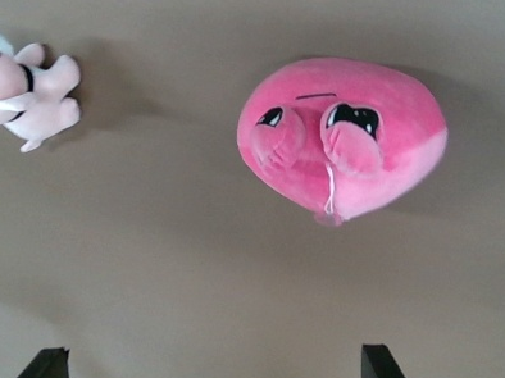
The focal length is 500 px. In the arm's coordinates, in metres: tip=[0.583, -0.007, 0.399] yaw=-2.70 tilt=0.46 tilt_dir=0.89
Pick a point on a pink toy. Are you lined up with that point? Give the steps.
Pink toy: pixel (340, 133)
Spot straight below the gripper: (354, 171)
Error right in the image: about -0.012 m
Error up in the image: about 0.026 m
Image right, in the arm's axes = (cos(yaw), sin(yaw)) = (cos(-2.70), sin(-2.70)) = (-0.904, -0.427)
Image up, in the arm's axes = (-sin(yaw), cos(yaw)) = (0.427, -0.904)
Move = error right * image right + error up * image up = -0.012 * (-0.904, -0.427) + 0.026 * (0.427, -0.904) = (0.022, -0.018) m
Target = tip + move = (0.583, -0.007) + (0.022, -0.018) = (0.605, -0.025) m
Distance to move = sqrt(0.022^2 + (-0.018)^2) = 0.028 m
Lined up (within 0.02 m)? 0.028 >= 0.02, so no
